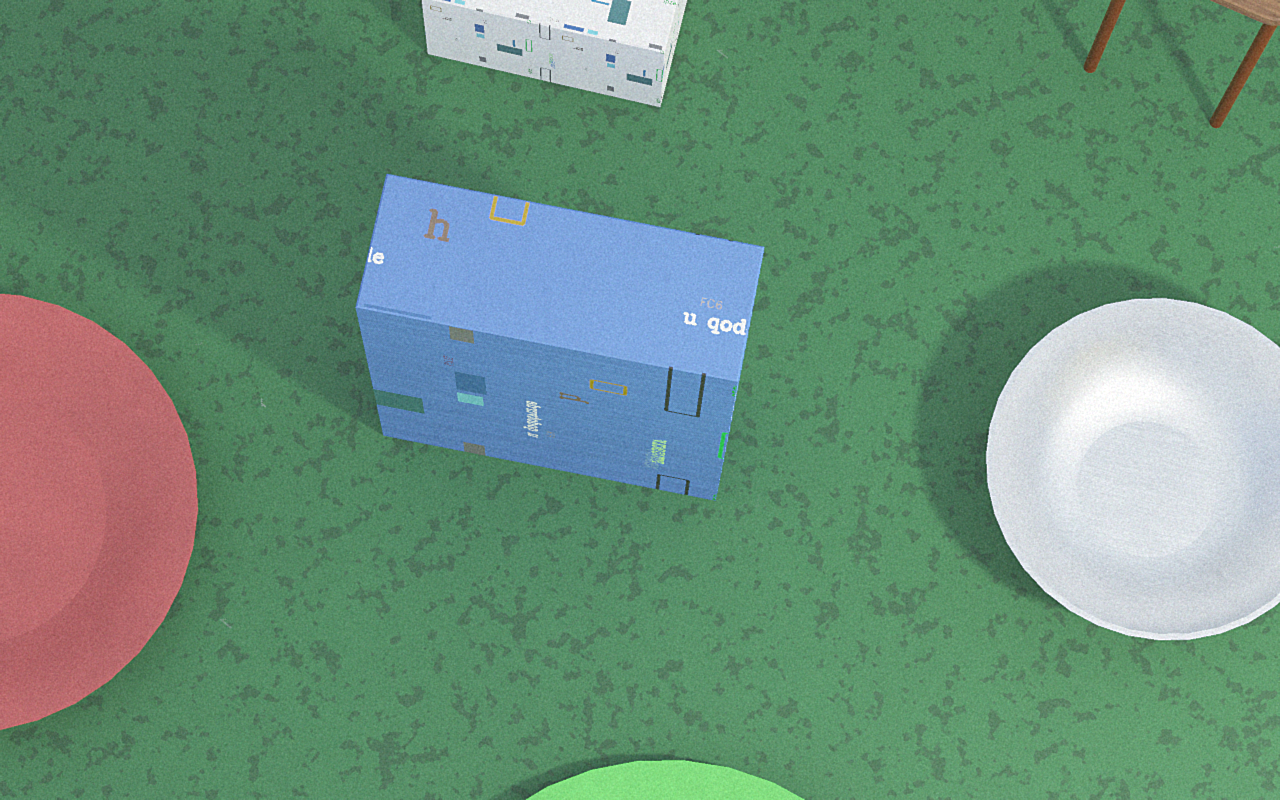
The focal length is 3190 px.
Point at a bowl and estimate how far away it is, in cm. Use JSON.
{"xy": [1145, 468], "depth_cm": 161.9}
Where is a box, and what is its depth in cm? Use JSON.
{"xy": [555, 335], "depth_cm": 140.5}
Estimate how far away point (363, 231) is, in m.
1.648
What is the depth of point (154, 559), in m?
1.583
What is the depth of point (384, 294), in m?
1.408
